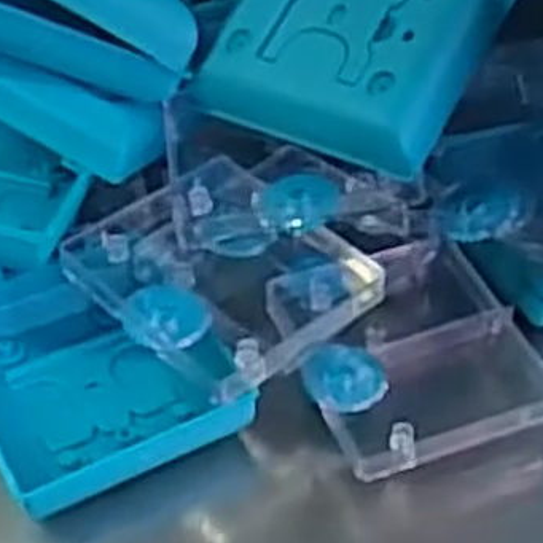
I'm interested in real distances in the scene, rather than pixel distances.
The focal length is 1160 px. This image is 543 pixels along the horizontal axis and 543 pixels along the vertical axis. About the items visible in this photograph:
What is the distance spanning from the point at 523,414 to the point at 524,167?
0.130 m

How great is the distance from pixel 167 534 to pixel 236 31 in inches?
7.93

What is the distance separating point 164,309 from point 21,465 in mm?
78

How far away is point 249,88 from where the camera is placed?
466 mm

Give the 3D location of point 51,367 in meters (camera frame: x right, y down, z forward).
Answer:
(-0.088, 0.039, 0.470)

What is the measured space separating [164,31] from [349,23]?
74mm

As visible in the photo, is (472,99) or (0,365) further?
(472,99)

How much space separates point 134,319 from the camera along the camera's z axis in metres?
0.437

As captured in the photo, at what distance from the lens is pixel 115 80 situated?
488mm

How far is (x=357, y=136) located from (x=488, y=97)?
10.3 cm

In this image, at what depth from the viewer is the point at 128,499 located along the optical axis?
17.26 inches

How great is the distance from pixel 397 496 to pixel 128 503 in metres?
0.103

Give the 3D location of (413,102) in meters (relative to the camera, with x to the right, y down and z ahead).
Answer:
(0.053, -0.063, 0.435)

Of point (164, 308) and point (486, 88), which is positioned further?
point (486, 88)

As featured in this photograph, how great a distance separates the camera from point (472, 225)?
0.449m

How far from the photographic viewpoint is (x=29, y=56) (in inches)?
19.10

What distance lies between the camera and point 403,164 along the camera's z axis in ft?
1.438

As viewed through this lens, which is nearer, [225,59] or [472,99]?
[225,59]

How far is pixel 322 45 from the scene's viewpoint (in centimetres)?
45.5

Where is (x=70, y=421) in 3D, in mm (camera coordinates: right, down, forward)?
(-77, 58, 448)

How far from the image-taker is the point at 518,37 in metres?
0.517
